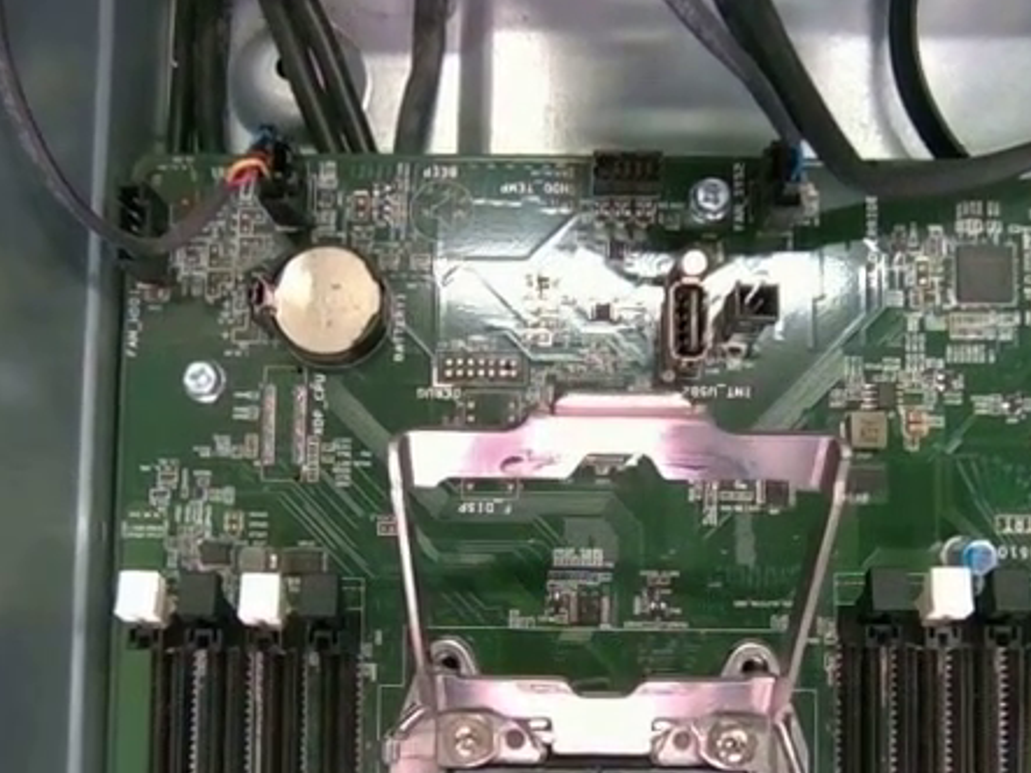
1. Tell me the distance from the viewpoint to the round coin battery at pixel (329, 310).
16.7 cm.
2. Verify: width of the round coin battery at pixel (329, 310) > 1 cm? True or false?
True.
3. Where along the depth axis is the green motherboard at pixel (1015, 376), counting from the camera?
17.1 cm.
